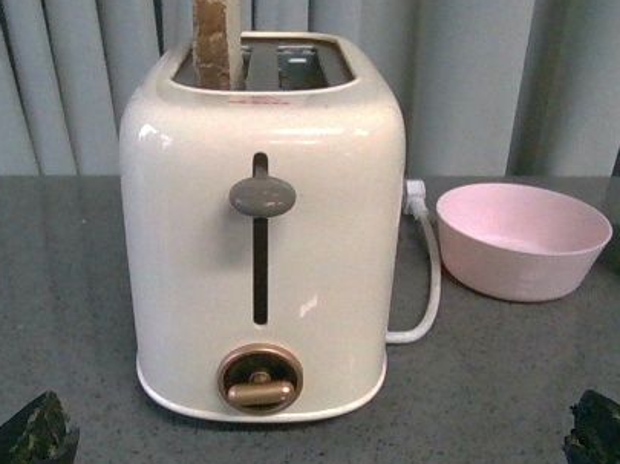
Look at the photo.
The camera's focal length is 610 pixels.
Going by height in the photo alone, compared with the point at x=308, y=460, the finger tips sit higher.
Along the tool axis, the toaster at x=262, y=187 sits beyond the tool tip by 13 centimetres.
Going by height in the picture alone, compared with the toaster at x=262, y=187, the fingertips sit lower.
